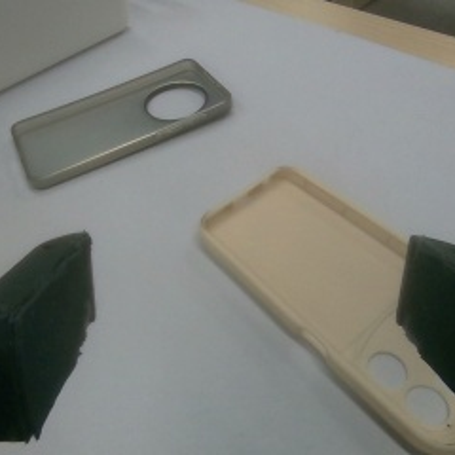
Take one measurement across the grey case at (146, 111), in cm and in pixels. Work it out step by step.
Real size: about 17.1 cm
Edges: (21, 158), (220, 84)
Apparent size = sqrt((220 - 21)^2 + (158 - 84)^2) = 212 px
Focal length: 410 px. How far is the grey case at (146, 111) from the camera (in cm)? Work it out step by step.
Depth = focal length * real size / apparent size = 410 * 17.1 / 212 = 33.1 cm
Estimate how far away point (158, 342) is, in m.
0.21
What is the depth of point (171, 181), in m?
0.28
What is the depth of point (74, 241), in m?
0.09
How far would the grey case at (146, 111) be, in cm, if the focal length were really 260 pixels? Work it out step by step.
Depth = focal length * real size / apparent size = 260 * 17.1 / 212 = 21.0 cm
